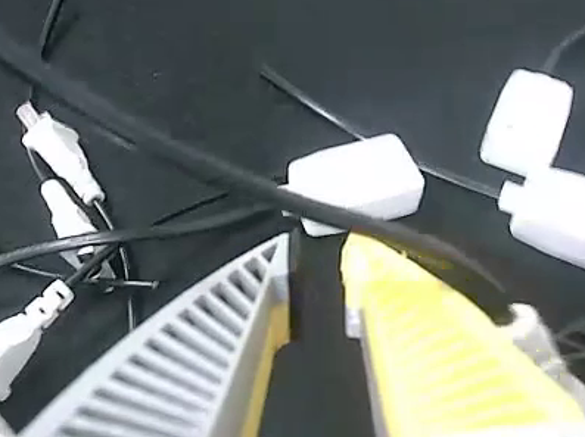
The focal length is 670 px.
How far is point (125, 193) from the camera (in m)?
0.278
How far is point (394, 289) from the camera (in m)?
0.105
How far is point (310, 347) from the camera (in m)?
0.239
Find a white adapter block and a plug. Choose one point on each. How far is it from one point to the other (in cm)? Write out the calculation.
White adapter block: pixel (532, 109), depth: about 29.4 cm
Plug: pixel (55, 140), depth: about 27.6 cm
Offset across the image: about 20.2 cm
Depth offset = 29.4 - 27.6 = 1.8 cm
Straight-line distance = sqrt(offset across the image^2 + depth offset^2) = sqrt(20.2^2 + 1.8^2) = 20.3 cm
